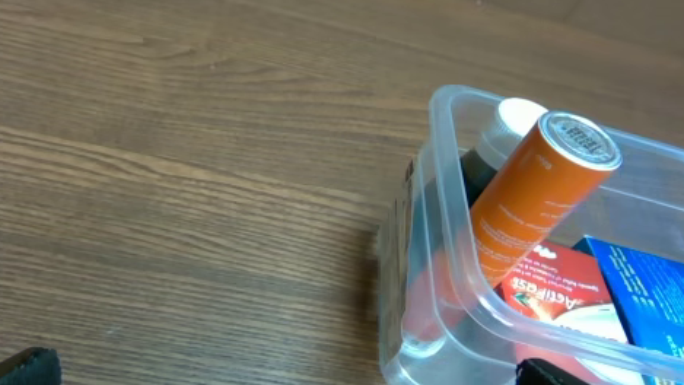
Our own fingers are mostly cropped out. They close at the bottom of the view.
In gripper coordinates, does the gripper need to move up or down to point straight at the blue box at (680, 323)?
down

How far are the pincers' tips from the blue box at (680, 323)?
26.8 cm

